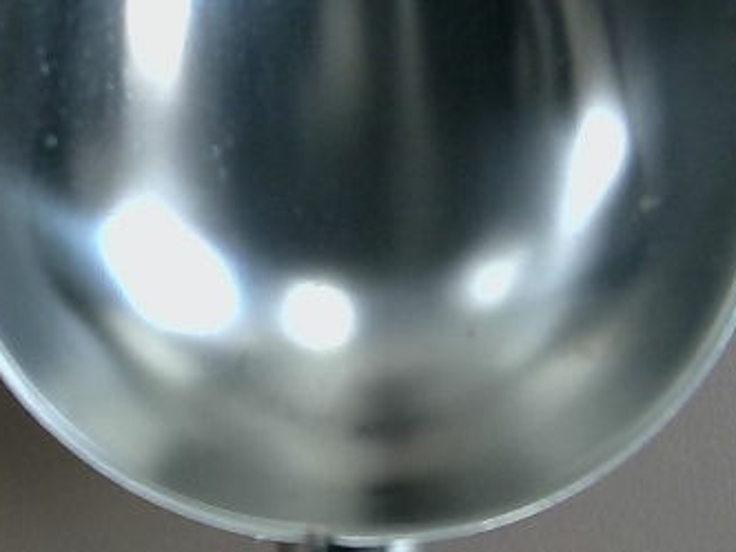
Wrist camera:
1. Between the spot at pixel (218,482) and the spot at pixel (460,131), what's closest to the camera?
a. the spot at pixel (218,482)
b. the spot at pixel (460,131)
a
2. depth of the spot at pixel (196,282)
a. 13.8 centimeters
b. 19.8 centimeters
a
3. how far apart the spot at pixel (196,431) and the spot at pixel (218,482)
1.1 centimeters.
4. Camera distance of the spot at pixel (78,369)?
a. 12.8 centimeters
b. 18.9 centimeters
a
